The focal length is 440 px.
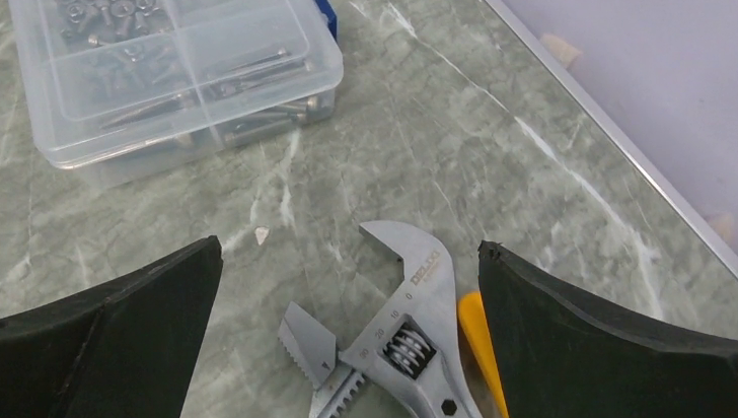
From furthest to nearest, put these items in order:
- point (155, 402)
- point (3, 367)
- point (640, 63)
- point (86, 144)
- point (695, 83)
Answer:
point (640, 63), point (695, 83), point (86, 144), point (155, 402), point (3, 367)

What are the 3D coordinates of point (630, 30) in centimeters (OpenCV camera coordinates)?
(15.2, -10.4, 25.3)

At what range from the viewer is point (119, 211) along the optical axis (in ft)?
0.684

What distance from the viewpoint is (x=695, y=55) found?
22.9cm

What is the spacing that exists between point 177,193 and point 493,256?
0.157m

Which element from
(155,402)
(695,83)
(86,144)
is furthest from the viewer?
(695,83)

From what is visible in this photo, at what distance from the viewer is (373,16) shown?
27.2 cm

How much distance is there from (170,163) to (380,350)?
135 millimetres

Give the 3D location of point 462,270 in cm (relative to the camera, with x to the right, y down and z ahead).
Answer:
(4.5, 2.9, 21.3)

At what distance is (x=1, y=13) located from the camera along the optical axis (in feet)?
0.812

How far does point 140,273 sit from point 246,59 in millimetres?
132

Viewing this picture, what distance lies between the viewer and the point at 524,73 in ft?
0.869

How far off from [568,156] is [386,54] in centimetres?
12.0

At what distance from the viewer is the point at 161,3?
23.1 cm

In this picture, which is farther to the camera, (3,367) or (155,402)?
(155,402)

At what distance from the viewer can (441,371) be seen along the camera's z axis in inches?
7.21

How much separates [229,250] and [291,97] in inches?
3.04

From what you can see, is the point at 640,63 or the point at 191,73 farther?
the point at 640,63

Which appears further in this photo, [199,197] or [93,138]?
[199,197]

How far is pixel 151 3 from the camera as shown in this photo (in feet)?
0.755

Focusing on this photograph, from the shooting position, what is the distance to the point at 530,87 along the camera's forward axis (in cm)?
26.1

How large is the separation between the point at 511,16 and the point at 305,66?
15.9cm

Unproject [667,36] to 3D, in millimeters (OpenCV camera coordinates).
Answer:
(163, -94, 236)
